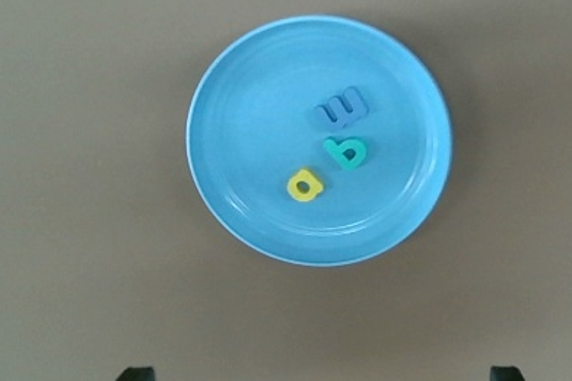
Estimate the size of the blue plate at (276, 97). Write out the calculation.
Physical size ≈ 19.6 cm
Edge pixels: (187, 140), (450, 140)
Size in pixels = 450 − 187 = 263 px
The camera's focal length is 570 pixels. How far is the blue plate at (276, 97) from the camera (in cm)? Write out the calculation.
Depth = focal length × physical size ÷ size in pixels = 570 × 19.6 ÷ 263 = 42.5 cm
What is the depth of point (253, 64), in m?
0.412
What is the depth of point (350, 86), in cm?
42.3
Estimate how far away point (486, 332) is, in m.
0.511
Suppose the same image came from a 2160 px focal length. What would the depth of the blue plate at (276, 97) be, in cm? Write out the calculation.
Depth = focal length × physical size ÷ size in pixels = 2160 × 19.6 ÷ 263 = 161.0 cm
